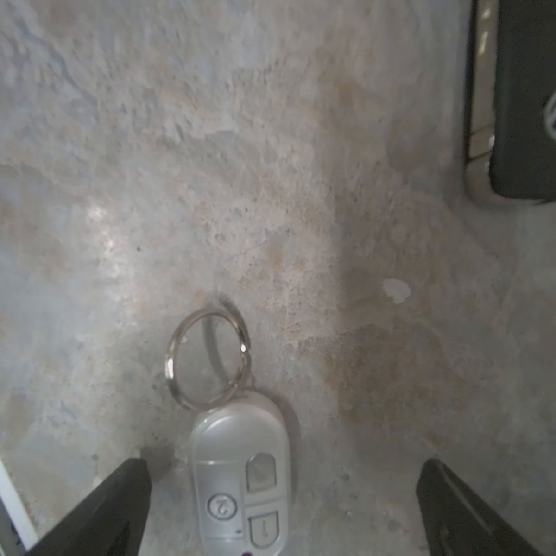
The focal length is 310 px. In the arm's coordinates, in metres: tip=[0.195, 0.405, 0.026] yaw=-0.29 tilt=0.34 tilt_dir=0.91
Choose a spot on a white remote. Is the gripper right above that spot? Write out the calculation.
White remote: at (238, 443)
Going straight down, the gripper lands at: (282, 465)
Offset right in the image ≈ -0.013 m
Offset up in the image ≈ 0.009 m
Image right, in the arm's axes = (cos(yaw), sin(yaw)) = (cos(-0.29), sin(-0.29)) = (0.958, -0.286)
Image up, in the arm's axes = (-sin(yaw), cos(yaw)) = (0.286, 0.958)
Move = offset right × image right + offset up × image up = -0.013 × (0.958, -0.286) + 0.009 × (0.286, 0.958) = (-0.010, 0.012) m
Target = tip + move = (0.195, 0.405) + (-0.010, 0.012) = (0.185, 0.417) m
Distance to move = √((-0.010)² + 0.012²) = 0.016 m
Lined up (within 0.02 m)? 0.016 < 0.02, so yes
